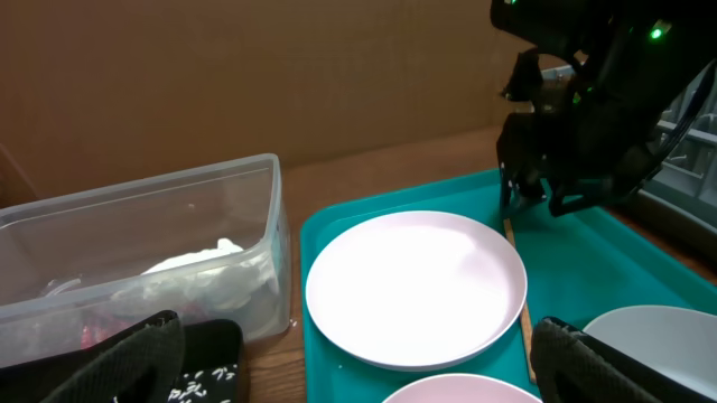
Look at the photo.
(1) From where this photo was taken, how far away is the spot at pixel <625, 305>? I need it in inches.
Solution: 10.9 in
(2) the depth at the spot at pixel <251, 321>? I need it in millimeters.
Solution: 288 mm
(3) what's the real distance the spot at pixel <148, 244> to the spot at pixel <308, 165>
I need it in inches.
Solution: 10.6 in
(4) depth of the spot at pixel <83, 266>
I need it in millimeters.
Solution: 427 mm
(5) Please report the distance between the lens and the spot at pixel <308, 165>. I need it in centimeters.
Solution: 61.1 cm
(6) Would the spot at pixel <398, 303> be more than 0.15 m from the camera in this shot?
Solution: yes
